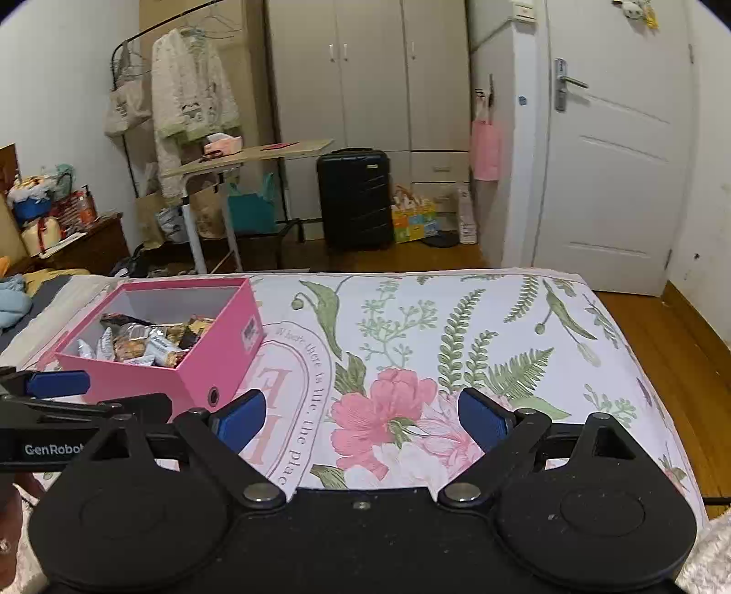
straight-line distance the wooden floor at (411, 254) to the cream fleece jacket at (191, 105): 1.38 meters
the cream fleece jacket at (191, 105) camera distance: 1.26 meters
measured depth of the surface at (609, 265): 1.28 meters
shallower of the surface at (338, 151) and the surface at (565, 149): the surface at (565, 149)
the surface at (360, 195) depth value: 1.65 meters
the wooden floor at (411, 254) camera distance: 1.78 meters
the surface at (419, 117) depth (from camera): 1.60 meters
